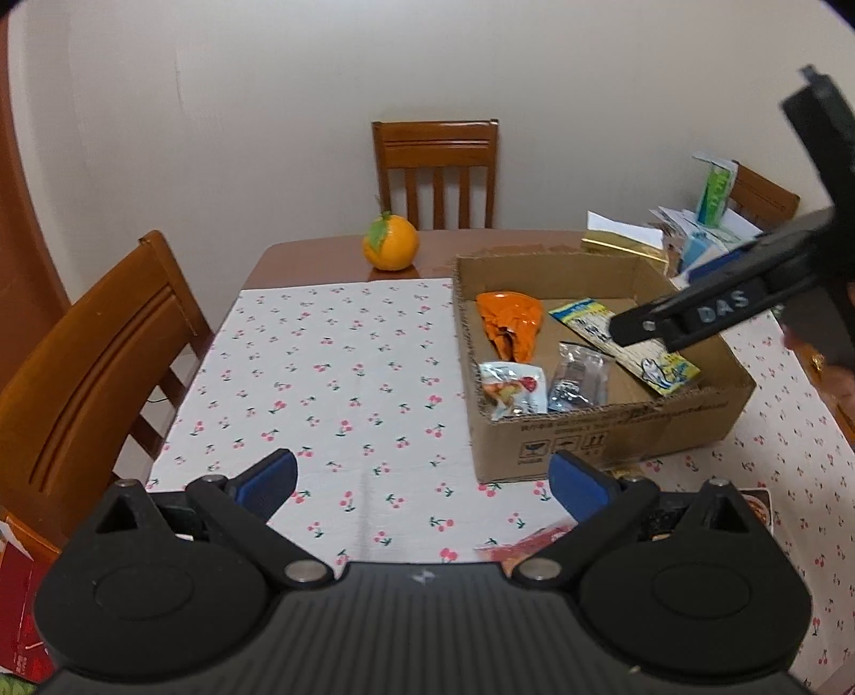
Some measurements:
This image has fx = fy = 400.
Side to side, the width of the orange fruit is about 3.0 inches.
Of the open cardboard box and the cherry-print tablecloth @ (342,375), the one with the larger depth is the cherry-print tablecloth.
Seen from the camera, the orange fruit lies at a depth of 20.8 inches.
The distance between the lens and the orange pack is 15.7 inches.
